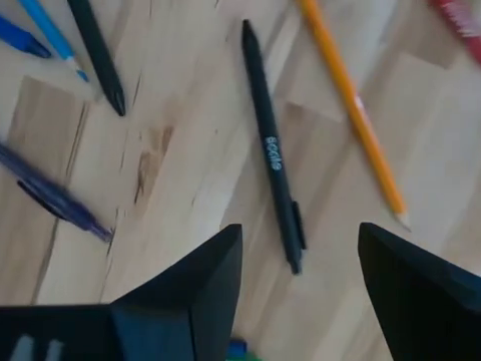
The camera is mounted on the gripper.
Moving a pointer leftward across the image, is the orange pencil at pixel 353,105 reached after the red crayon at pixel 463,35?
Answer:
Yes.
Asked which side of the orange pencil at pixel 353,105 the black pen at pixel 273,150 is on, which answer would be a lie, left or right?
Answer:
Right.
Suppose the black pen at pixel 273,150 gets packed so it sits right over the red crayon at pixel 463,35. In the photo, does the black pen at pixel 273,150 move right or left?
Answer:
Right.
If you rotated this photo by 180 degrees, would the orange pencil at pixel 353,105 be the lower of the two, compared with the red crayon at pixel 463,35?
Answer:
No.
